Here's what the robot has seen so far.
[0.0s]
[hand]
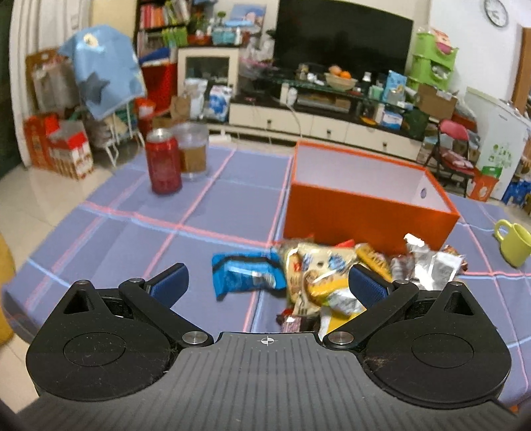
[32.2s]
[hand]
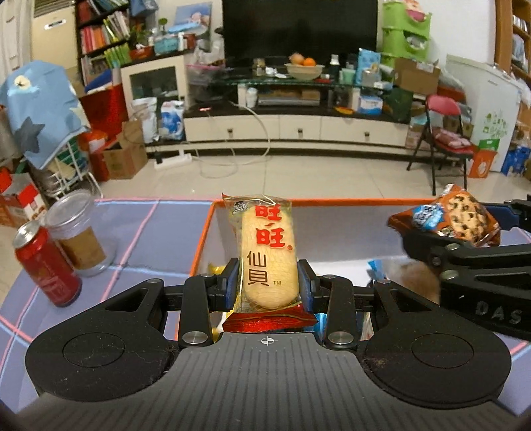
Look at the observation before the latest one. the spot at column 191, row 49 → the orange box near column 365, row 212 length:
1743 mm
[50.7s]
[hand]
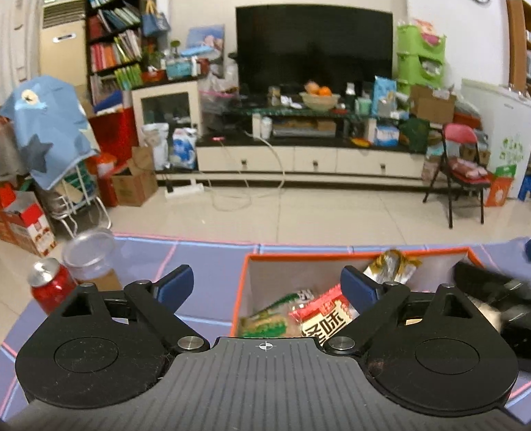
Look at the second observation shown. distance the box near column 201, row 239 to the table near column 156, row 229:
203 mm
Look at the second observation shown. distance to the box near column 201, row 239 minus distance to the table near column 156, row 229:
-161 mm
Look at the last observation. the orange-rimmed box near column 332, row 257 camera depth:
261 mm
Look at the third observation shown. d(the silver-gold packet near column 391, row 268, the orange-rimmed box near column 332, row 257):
64 mm
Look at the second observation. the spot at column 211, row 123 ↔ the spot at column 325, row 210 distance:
1257 mm
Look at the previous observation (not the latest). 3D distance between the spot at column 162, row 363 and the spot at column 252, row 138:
1411 mm
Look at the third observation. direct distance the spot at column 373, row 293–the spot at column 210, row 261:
335 mm
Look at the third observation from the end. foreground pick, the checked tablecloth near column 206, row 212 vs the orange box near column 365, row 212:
the orange box
